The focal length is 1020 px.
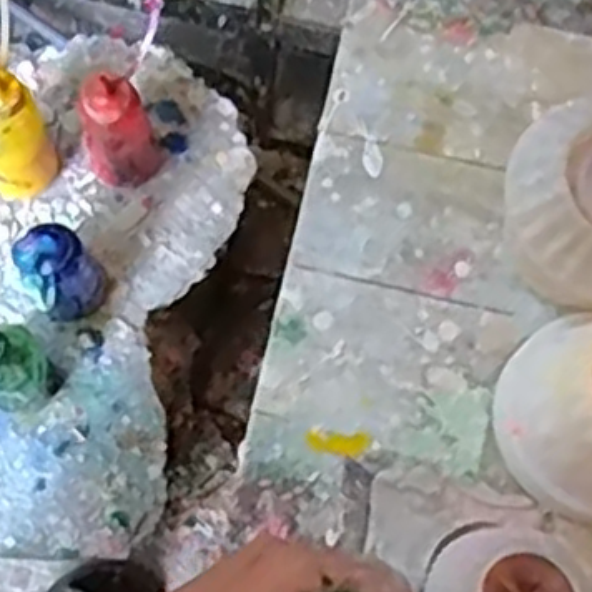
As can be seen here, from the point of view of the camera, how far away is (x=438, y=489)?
62.9 cm

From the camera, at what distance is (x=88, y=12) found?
1525 mm

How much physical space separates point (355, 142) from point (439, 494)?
0.237 meters

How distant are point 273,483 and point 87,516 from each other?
1.370 ft

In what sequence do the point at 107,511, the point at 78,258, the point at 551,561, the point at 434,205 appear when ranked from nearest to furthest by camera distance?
the point at 551,561 < the point at 434,205 < the point at 78,258 < the point at 107,511

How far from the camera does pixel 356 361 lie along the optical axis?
65.2cm

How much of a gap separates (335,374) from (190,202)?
0.466 m

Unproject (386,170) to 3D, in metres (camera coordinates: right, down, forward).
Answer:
(0.060, -0.085, 0.688)

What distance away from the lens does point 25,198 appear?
103.6cm

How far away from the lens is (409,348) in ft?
2.157

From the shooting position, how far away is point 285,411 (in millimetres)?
640

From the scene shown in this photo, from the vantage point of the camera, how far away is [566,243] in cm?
57.9

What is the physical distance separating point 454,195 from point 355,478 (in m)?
0.198

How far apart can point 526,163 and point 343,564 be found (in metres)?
0.300

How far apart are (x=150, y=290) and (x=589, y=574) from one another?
1.814 ft

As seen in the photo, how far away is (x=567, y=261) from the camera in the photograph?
58.2 cm

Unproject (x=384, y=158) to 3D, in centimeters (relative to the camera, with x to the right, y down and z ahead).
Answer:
(5.9, -9.3, 69.0)

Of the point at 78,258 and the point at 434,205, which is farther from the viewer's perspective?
the point at 78,258

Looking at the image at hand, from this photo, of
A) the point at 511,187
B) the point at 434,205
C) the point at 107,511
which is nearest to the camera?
the point at 511,187

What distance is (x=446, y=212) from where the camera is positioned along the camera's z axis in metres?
0.681

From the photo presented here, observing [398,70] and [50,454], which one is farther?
[50,454]

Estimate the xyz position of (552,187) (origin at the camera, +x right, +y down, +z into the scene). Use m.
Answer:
(0.143, -0.062, 0.584)

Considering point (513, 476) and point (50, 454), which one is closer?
point (513, 476)
